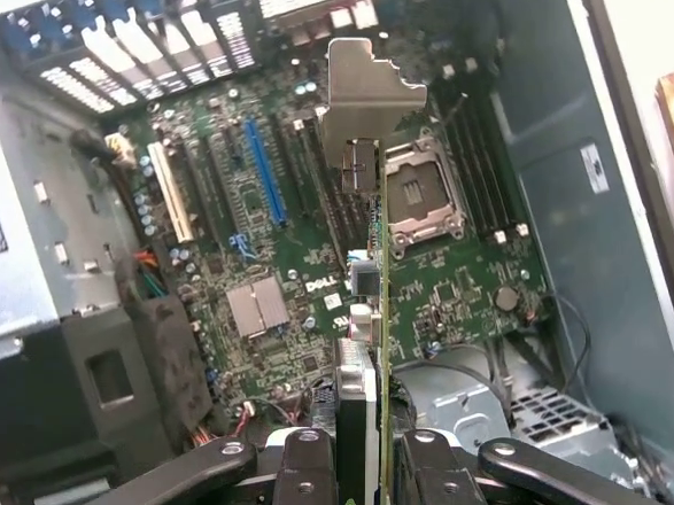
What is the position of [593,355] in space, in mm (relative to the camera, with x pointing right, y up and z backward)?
(208, -84, -362)

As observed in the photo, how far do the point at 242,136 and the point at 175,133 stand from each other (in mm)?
59

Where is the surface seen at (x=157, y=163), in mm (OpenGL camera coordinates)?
(-150, 74, -379)

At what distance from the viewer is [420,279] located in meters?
0.397

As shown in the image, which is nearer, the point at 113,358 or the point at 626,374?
the point at 113,358

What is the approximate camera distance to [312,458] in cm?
9.3

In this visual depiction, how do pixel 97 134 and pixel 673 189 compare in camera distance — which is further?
pixel 673 189

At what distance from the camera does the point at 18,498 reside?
250mm

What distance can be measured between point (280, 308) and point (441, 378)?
155 millimetres

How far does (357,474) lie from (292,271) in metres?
0.278

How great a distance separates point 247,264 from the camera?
0.392 m

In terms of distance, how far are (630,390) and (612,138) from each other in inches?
7.38

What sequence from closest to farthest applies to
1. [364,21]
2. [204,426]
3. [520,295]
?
[204,426] → [364,21] → [520,295]

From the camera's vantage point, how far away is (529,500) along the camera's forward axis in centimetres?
9.2

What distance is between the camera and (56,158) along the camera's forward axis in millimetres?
303

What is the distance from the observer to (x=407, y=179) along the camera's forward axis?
39.5 cm

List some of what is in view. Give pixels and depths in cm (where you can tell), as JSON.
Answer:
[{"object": "motherboard", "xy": [280, 214], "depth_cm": 38.5}, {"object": "gpu", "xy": [378, 316]}]

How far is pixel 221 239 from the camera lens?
1.285 ft
